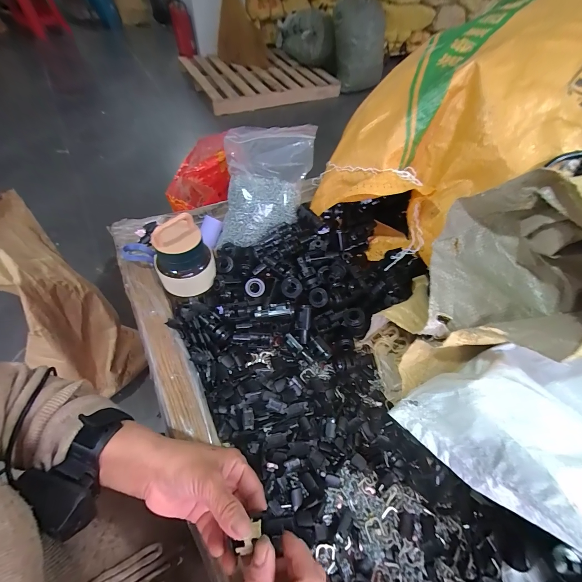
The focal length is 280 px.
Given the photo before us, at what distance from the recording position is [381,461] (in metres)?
0.309

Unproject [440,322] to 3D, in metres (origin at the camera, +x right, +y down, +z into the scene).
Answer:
(0.162, 0.034, 0.298)

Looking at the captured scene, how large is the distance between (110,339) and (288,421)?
0.768 metres

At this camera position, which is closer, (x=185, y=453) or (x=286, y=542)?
(x=286, y=542)

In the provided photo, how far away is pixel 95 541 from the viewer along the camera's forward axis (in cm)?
25.6

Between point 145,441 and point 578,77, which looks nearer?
point 145,441

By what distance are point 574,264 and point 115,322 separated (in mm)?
1058

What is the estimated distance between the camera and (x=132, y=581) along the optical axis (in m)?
0.246

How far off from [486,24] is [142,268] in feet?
2.182

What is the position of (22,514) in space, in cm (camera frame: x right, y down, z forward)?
(-18.8, 15.6, 19.8)

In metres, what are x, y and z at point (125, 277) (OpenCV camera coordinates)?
(-0.259, -0.021, 0.443)

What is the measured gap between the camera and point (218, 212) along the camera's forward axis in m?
0.508

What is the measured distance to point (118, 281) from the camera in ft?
4.467

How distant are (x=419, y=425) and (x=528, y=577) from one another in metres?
0.172

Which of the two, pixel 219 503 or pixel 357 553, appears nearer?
pixel 219 503

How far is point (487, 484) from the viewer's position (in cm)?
23.8

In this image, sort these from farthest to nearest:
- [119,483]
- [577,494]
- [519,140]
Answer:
1. [519,140]
2. [119,483]
3. [577,494]

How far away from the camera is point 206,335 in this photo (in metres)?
0.375

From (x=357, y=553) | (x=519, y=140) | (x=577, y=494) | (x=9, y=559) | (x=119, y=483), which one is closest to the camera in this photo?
(x=9, y=559)

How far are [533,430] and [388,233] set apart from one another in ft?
1.132

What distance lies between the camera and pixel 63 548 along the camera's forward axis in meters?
0.250

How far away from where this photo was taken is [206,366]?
361mm

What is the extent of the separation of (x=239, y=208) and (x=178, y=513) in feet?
1.237
